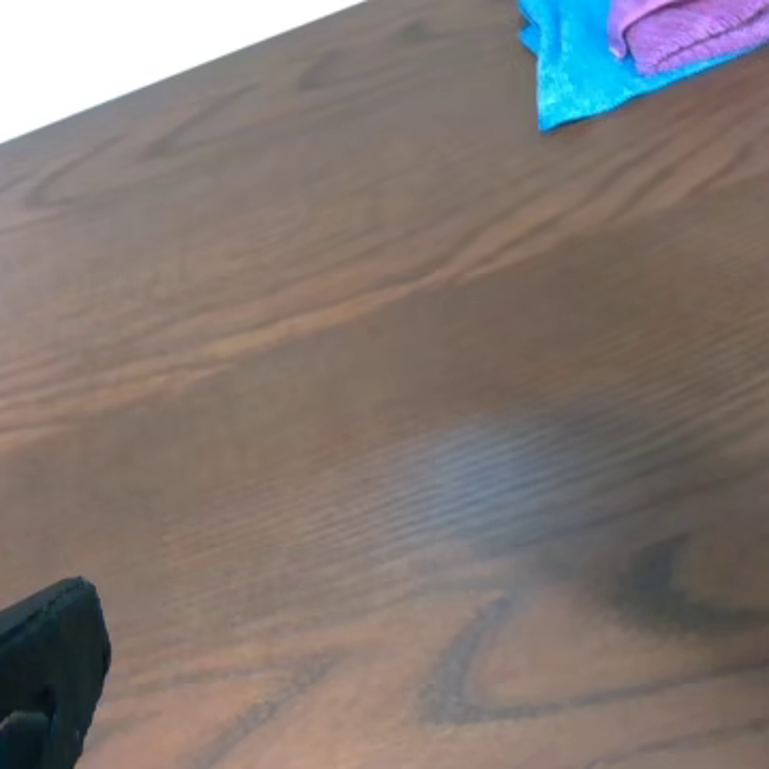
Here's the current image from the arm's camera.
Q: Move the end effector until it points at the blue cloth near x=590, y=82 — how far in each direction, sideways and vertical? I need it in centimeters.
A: right: 10.2, up: 6.2
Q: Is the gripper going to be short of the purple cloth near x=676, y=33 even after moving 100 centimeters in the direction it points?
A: no
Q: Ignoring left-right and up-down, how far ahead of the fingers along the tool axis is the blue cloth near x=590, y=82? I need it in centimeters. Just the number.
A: 41.9
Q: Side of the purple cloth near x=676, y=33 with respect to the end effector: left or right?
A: right
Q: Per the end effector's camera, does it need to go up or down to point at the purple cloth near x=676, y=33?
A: up
